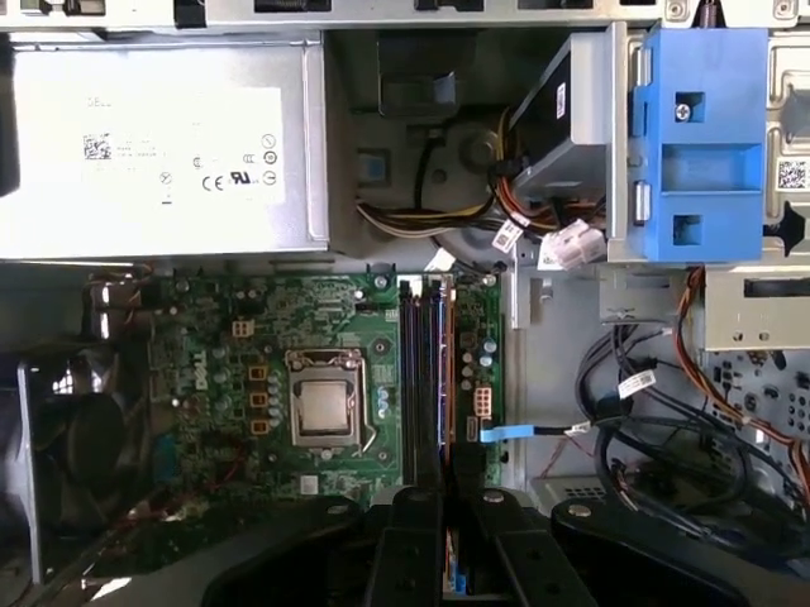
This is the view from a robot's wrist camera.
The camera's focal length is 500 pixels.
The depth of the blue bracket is 176mm.
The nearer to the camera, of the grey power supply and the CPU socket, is the grey power supply.
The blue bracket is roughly 45mm across.
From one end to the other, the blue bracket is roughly 82mm.
